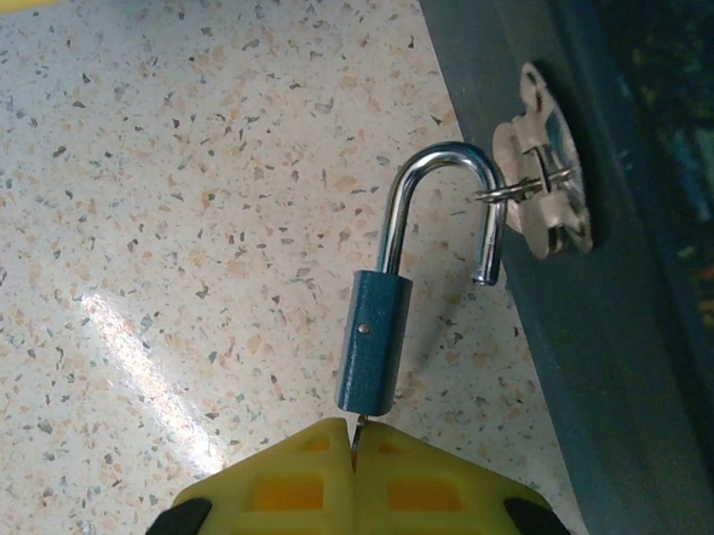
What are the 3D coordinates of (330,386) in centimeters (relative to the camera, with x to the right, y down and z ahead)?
(-0.7, 3.0, 12.0)

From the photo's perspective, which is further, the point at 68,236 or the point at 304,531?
the point at 68,236

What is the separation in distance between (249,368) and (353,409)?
5.0 cm

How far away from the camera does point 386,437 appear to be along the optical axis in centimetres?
8.3

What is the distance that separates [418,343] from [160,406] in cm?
7.1

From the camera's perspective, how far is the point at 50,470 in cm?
12.7

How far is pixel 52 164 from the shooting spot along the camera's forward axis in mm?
132

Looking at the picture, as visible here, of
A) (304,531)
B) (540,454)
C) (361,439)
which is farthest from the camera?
(540,454)

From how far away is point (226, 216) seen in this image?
0.412 feet

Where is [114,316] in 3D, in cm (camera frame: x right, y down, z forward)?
(-6.6, 1.3, 12.8)

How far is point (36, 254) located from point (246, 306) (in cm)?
6.3

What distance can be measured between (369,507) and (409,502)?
0.012 meters

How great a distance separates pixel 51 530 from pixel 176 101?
0.123 m

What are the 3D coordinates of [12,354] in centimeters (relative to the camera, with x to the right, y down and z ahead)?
(-9.7, 2.4, 13.0)

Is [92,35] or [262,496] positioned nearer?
[262,496]

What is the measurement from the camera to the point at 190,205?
127 mm

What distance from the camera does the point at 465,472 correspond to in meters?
0.070

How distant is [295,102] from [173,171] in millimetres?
38

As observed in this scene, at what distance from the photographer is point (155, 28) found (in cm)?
13.1

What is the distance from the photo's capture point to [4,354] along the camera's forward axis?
131mm

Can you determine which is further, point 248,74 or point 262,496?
point 248,74

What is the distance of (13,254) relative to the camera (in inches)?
5.20

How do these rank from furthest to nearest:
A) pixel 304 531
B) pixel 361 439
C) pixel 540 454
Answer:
pixel 540 454 → pixel 361 439 → pixel 304 531
